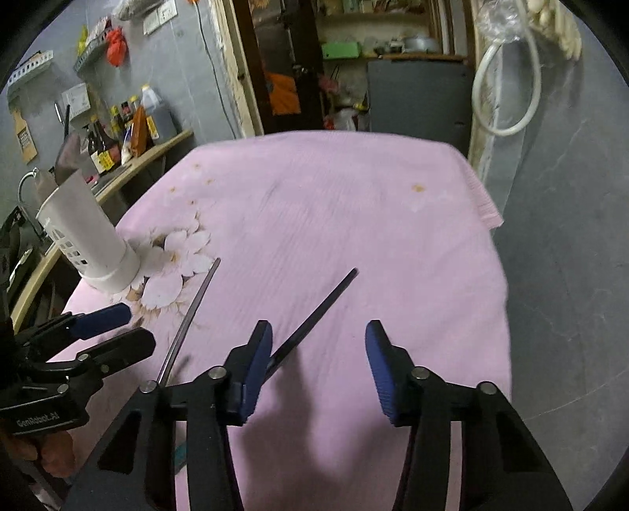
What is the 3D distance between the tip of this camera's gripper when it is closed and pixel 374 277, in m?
0.06

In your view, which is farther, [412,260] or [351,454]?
[412,260]

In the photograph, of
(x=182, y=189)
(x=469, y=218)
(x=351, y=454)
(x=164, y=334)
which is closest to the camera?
(x=351, y=454)

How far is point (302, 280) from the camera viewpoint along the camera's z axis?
16.9 cm

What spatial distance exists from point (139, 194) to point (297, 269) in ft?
2.95

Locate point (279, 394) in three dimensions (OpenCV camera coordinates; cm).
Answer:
(-2.0, 7.1, 11.8)

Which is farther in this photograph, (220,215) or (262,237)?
(220,215)

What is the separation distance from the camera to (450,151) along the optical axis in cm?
27.7

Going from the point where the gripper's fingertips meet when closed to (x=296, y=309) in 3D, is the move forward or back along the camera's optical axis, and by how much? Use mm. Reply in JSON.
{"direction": "forward", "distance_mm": 25}

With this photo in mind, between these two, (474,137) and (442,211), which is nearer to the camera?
(442,211)

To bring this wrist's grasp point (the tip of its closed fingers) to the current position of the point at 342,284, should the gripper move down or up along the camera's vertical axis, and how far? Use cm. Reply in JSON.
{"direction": "up", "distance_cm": 2.4}

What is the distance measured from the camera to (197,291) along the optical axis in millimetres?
176

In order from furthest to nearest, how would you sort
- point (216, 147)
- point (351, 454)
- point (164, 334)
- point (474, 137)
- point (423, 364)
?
point (474, 137) > point (216, 147) > point (164, 334) > point (423, 364) > point (351, 454)

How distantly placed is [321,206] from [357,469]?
20.6 centimetres

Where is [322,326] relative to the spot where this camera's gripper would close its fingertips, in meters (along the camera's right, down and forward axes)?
(0.002, 0.000, 0.014)

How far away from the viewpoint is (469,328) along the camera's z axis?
0.404ft

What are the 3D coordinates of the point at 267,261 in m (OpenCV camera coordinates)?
(-0.038, -0.003, 0.186)

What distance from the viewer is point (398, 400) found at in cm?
6.7

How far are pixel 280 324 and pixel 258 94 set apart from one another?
2.572 feet

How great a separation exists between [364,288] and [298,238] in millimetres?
72

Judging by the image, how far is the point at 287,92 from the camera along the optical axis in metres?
1.20

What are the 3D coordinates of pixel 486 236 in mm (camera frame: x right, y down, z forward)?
(146, -25, 170)

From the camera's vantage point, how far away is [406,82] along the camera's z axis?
678mm

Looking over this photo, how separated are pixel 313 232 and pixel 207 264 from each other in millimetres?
96

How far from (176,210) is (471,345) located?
33.1cm

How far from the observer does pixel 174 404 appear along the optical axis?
0.06m

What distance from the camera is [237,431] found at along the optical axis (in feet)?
0.34
